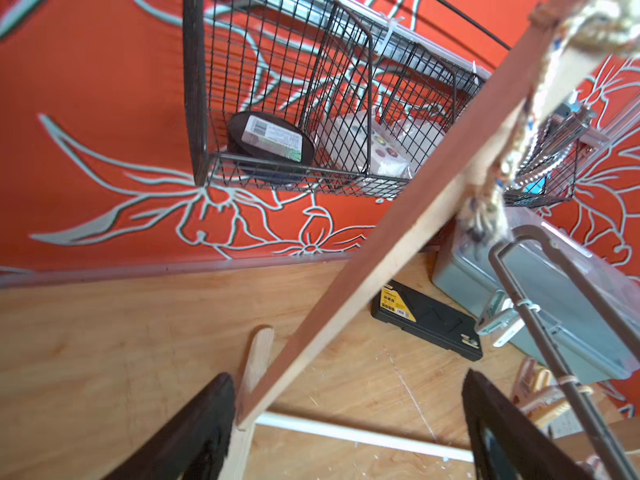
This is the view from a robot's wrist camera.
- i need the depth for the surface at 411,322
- 51.7 cm
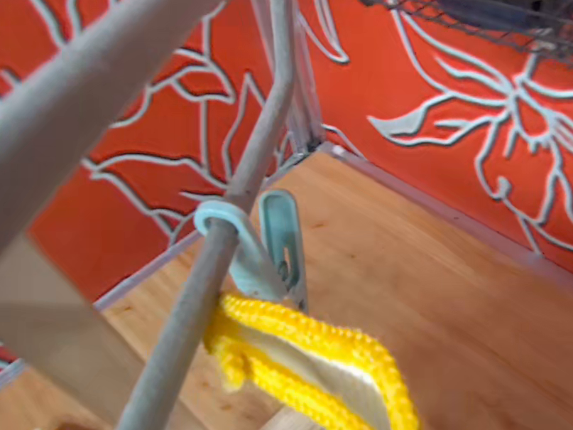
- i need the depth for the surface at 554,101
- 34.6 cm
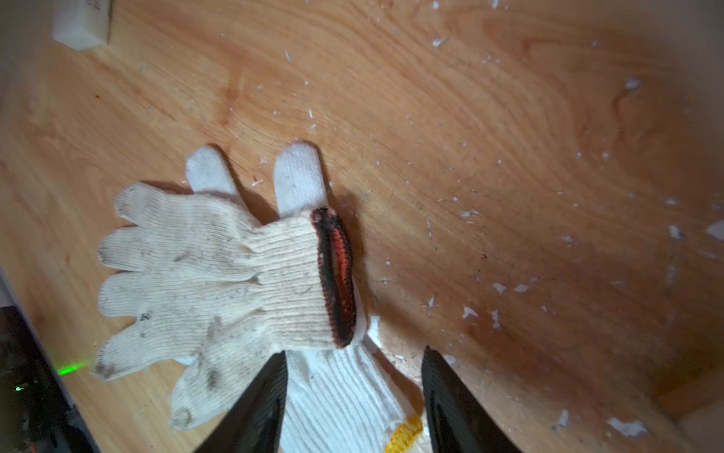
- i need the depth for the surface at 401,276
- 12.6 cm
